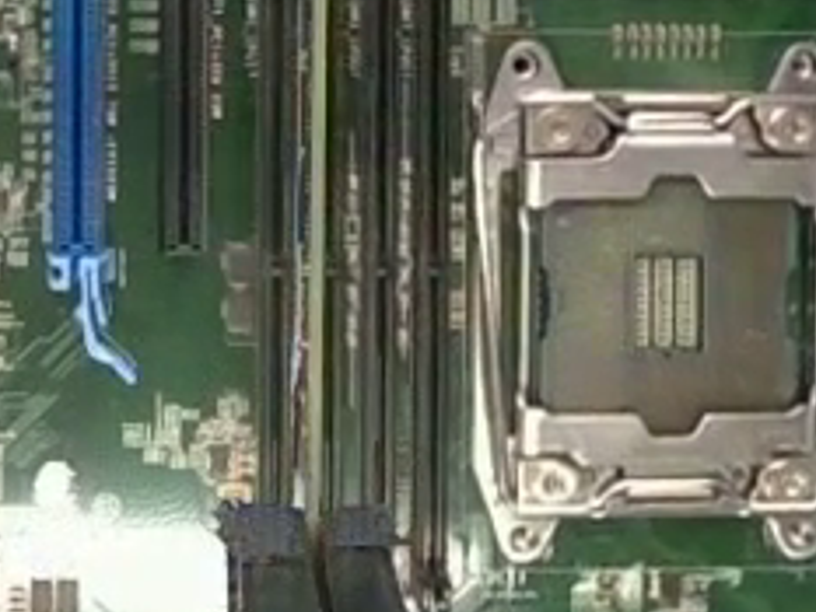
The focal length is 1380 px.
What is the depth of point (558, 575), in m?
0.275
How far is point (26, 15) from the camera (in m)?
0.272
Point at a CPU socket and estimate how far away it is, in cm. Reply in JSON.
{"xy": [670, 351], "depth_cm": 27.2}
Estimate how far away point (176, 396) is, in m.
0.273
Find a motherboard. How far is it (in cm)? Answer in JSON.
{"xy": [89, 43], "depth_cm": 26.6}
